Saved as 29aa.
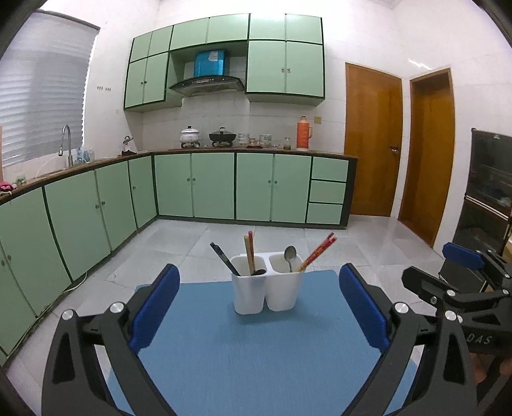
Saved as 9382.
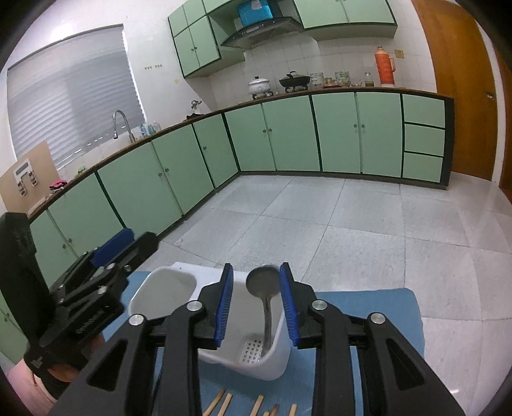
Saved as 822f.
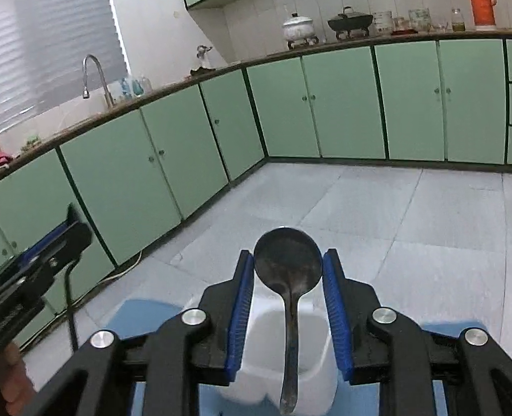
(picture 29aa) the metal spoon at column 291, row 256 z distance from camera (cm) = 44
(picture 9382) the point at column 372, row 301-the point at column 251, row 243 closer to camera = point at column 372, row 301
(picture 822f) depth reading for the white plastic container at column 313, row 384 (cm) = 23
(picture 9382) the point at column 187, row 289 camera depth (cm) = 20
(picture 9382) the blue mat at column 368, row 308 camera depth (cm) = 22
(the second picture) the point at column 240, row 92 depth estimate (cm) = 212
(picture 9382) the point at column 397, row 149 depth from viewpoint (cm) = 118
